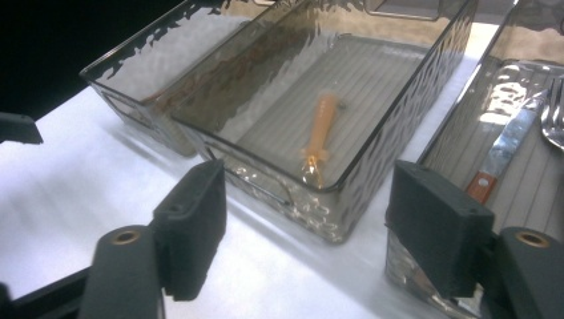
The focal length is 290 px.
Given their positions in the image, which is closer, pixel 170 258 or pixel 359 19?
pixel 170 258

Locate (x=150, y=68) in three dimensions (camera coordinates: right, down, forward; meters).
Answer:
(-0.176, -0.123, 0.388)

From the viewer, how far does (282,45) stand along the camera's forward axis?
1.012 feet

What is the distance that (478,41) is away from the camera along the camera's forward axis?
1.034 ft

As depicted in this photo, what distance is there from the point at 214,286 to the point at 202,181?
0.530ft

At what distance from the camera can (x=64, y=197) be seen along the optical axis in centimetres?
31.6

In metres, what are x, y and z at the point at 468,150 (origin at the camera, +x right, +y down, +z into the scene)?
(0.151, -0.007, 0.231)

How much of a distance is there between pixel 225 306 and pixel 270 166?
0.109 m

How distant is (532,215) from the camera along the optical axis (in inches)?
7.48

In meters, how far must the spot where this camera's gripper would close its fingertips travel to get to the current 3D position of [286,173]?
0.056

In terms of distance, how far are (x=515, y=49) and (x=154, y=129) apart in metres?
0.365

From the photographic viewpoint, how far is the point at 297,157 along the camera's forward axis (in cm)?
27.1

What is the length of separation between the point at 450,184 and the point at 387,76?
259 mm

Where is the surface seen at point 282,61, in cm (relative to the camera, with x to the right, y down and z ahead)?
(0.1, -10.7, 31.7)

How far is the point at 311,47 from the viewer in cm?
34.8

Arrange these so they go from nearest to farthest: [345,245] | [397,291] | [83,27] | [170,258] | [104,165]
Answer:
[170,258] < [397,291] < [345,245] < [104,165] < [83,27]

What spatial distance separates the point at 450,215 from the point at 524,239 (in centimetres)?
1.5

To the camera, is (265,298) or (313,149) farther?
(313,149)

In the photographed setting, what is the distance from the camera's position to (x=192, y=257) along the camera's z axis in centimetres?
6.8

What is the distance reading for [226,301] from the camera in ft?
0.676

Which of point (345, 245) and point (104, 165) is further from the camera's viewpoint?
point (104, 165)

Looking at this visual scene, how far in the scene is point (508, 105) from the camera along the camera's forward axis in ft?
0.819

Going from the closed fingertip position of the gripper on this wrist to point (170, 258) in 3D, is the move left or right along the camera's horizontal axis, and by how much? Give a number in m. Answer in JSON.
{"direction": "left", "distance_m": 0.034}

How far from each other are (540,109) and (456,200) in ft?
0.803

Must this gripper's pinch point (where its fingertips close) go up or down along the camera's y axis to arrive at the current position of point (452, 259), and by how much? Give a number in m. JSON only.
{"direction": "down", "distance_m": 0.018}

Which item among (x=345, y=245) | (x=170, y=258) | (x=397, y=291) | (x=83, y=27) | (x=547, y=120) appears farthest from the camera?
(x=83, y=27)

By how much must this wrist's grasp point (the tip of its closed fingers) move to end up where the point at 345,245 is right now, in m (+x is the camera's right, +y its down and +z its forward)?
(0.038, 0.056, 0.099)
